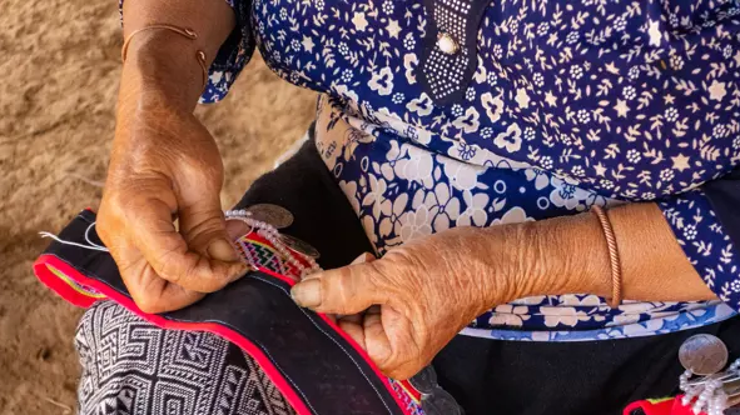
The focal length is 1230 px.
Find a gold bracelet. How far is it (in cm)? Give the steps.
Location: (612, 255)
Opposite edges: (600, 206), (619, 305)
Size in pixels = √((619 - 600)² + (305 - 206)²) = 101 px
Real size ≈ 6.3 cm
Depth = focal length × real size / size in pixels = 1230 × 6.3 / 101 = 76.7 cm
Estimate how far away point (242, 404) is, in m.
0.814
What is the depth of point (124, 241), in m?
0.761
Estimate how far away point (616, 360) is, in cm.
84.5
